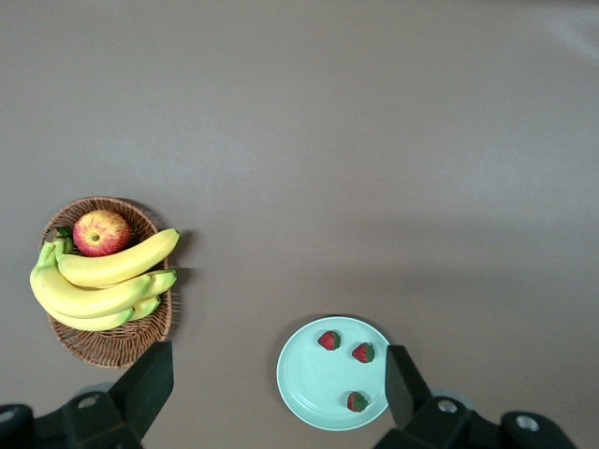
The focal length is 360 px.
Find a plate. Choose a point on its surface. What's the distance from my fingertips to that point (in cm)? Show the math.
Where the fingertips would meet: at (279, 365), depth: about 16.4 cm
Plate: at (316, 378), depth: about 61.5 cm
Forward = object depth - fingertip depth = 61.5 - 16.4 = 45.1 cm
Right of the fingertips: about 3.5 cm
Down from the fingertips: about 19.3 cm
Total distance = sqrt(forward^2 + right^2 + down^2) = sqrt(45.1^2 + 3.5^2 + 19.3^2) = 49.2 cm
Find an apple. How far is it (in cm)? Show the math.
Position in the image: (100, 233)
Edges: (101, 210), (101, 255)
Size in the image = 255 - 210 = 45 px
Real size: about 6.8 cm
Depth = focal length * real size / size in the image = 360 * 6.8 / 45 = 54.4 cm
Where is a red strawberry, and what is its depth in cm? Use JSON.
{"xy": [329, 340], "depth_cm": 58.1}
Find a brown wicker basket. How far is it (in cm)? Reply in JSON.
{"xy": [115, 348], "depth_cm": 60.3}
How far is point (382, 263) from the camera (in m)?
0.597
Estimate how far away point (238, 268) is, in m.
0.603
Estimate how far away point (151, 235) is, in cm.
57.4
